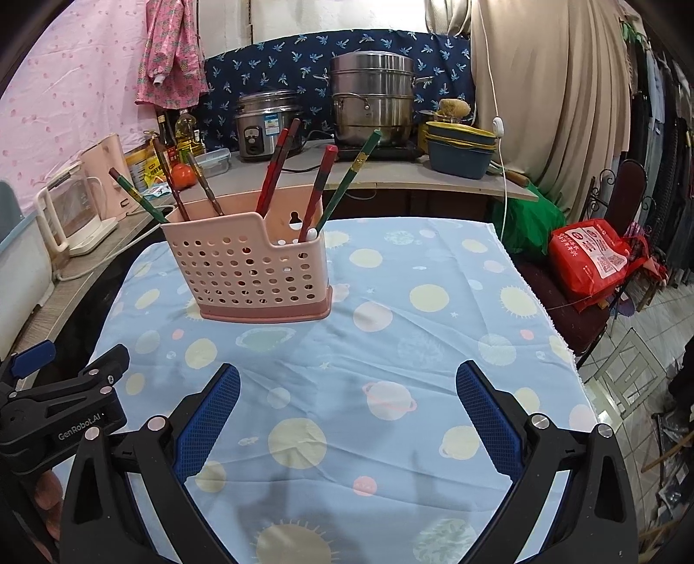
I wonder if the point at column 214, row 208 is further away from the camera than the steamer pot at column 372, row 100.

No

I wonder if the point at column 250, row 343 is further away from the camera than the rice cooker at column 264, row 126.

No

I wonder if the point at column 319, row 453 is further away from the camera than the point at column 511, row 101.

No

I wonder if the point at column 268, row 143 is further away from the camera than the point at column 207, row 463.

Yes

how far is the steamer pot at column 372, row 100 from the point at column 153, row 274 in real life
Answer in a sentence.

As the crow flies, the point at column 153, row 274 to the steamer pot at column 372, row 100 is 727 millimetres.

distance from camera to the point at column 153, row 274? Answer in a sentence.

The depth of the point at column 153, row 274 is 423 millimetres.

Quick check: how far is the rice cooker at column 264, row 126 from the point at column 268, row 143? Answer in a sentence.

The rice cooker at column 264, row 126 and the point at column 268, row 143 sit about 65 millimetres from each other.

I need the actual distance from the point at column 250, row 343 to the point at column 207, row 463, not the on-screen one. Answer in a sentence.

The direct distance between the point at column 250, row 343 and the point at column 207, row 463 works out to 150 millimetres.

